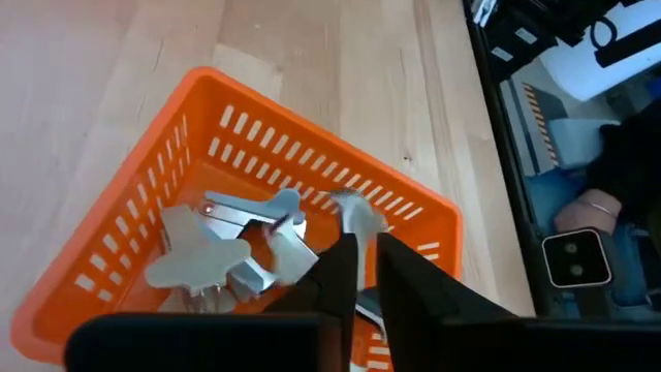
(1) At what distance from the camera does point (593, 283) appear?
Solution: 10.1 inches
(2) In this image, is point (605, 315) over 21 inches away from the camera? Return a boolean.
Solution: false
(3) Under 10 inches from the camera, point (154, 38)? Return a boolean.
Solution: true
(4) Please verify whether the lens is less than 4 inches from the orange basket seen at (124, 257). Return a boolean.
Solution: false
